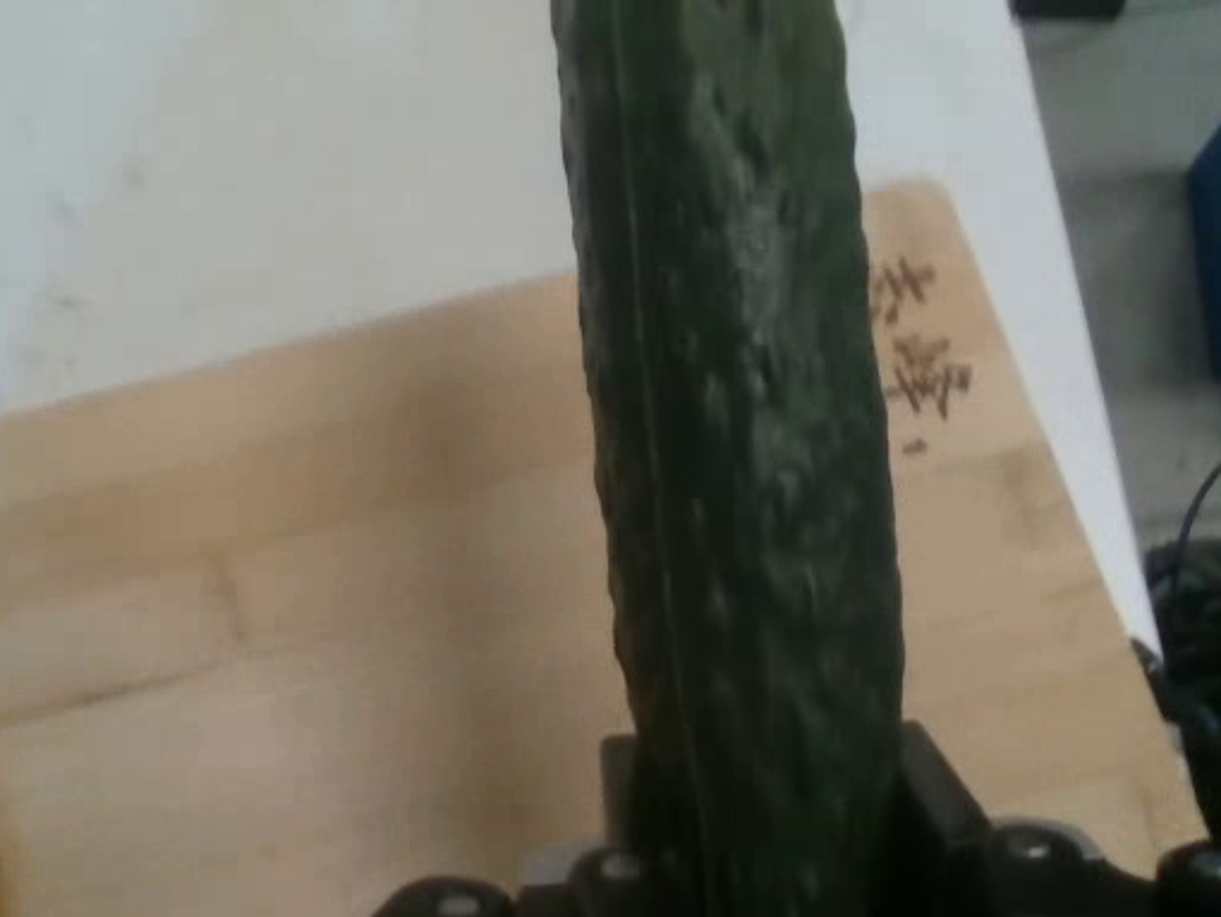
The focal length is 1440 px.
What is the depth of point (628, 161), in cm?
14.8
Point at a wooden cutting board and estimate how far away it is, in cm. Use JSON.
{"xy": [252, 628], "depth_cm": 31.2}
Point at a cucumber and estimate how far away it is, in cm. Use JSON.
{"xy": [709, 132], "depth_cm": 14.4}
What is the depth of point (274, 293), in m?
0.35
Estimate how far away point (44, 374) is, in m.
0.34
